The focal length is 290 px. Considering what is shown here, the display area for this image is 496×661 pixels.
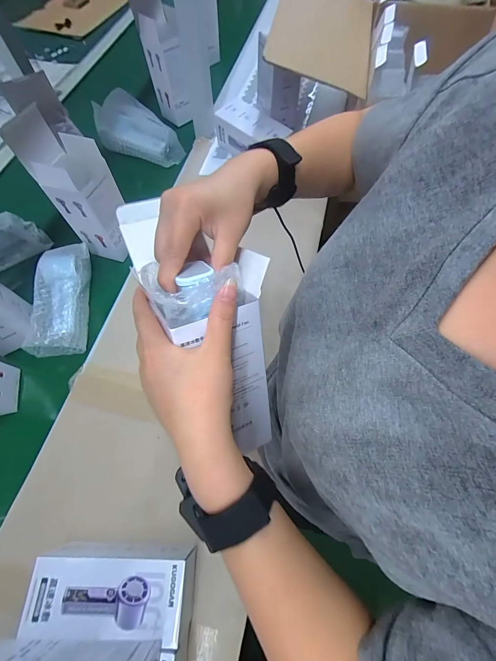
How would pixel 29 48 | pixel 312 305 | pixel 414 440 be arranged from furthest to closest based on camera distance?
pixel 29 48
pixel 312 305
pixel 414 440

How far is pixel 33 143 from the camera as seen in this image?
1.361ft

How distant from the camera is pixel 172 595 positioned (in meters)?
0.306

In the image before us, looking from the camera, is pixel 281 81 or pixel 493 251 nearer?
pixel 493 251

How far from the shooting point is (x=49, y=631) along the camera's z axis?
0.292 meters

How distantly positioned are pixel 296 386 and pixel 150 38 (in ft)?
2.633

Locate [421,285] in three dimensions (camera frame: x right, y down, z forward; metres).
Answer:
(0.095, -0.025, 0.161)

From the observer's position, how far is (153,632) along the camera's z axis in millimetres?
291

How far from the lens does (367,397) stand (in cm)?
15.8

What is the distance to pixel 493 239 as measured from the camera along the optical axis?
0.138 meters

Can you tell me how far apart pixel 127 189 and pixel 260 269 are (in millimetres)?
611

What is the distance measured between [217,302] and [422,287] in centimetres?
12.3

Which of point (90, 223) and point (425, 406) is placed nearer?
point (425, 406)

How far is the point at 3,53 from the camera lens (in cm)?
68.6

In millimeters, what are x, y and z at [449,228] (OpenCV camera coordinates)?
(111, -56, 162)

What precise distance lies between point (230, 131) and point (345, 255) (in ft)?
1.903

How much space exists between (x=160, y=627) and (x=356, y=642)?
0.751 ft

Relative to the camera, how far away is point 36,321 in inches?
18.10

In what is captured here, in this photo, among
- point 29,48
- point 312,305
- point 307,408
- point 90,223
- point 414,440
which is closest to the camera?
point 414,440

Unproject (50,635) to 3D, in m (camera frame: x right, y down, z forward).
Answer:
(-0.195, 0.301, 0.290)

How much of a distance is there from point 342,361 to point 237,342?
0.086 meters

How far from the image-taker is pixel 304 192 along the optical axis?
343 millimetres

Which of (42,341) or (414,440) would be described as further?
(42,341)
